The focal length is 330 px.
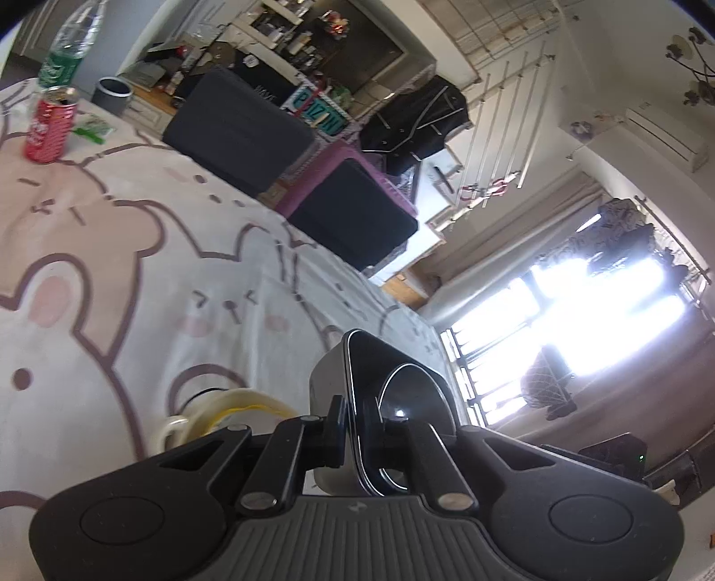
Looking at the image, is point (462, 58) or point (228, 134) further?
point (462, 58)

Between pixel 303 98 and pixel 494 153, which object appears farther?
pixel 494 153

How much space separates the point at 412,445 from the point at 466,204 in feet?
8.601

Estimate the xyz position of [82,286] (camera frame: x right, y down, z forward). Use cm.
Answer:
(-28.4, -4.2, 26.0)

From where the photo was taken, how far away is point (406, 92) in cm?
162.0

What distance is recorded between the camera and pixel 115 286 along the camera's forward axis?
0.968 feet

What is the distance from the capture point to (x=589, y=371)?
195.9 centimetres

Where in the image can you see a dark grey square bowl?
(402, 393)

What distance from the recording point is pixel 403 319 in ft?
2.775

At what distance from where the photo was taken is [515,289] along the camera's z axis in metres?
2.957

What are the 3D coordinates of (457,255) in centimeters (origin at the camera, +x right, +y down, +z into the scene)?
(104.5, -73.6, 329.1)

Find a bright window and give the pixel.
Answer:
(581, 313)

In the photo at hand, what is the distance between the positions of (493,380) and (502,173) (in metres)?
1.769

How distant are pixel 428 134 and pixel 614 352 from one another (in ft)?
6.662

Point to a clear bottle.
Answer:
(67,45)

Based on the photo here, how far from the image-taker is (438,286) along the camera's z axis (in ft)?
10.933

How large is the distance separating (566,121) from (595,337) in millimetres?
1989

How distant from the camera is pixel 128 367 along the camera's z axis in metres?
0.269

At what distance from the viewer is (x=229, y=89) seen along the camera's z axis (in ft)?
2.173

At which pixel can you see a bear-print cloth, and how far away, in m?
[134,277], 0.322 m

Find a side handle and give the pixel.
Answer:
(175, 424)

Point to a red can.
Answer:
[47,125]

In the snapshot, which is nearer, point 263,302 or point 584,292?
point 263,302
